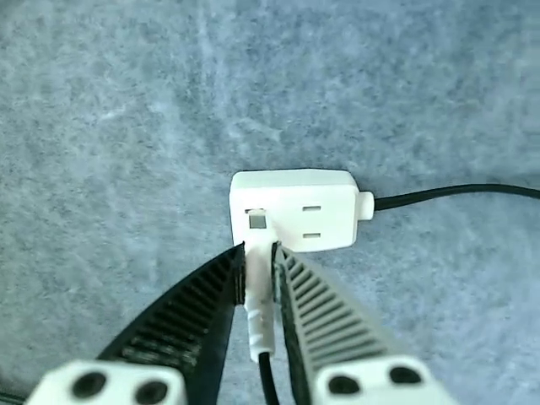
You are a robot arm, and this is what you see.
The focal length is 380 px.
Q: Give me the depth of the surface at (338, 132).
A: 13.7 cm
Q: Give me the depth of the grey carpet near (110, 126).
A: 12.8 cm
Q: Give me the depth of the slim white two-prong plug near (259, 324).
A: 12.8 cm
